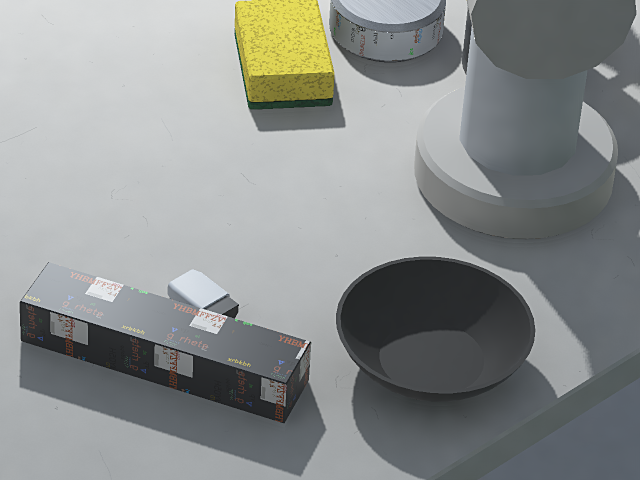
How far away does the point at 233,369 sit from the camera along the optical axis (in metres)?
1.57

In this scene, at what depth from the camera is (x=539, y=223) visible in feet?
5.61

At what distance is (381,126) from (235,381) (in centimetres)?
30.5

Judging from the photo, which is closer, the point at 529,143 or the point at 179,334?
the point at 179,334

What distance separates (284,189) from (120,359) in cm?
21.2

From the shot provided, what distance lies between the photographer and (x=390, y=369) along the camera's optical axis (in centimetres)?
161.6

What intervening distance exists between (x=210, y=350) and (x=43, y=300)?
0.373 ft

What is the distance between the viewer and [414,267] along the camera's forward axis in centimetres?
165.1

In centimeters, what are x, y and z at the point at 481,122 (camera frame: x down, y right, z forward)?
(-7.9, 10.8, 170.6)

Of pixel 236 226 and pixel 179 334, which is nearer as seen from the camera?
pixel 179 334

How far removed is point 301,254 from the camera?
1.70 meters

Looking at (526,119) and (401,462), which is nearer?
(401,462)

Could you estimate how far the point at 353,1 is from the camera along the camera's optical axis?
186.0 centimetres

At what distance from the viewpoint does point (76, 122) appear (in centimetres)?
179.4

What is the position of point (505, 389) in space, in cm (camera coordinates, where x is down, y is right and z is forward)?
(9.5, 11.8, 161.3)

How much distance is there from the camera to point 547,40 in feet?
5.32

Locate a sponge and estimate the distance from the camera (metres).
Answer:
[283, 54], 1.816 metres

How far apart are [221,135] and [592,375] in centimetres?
33.5

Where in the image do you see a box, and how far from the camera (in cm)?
(165, 342), 157.9 cm
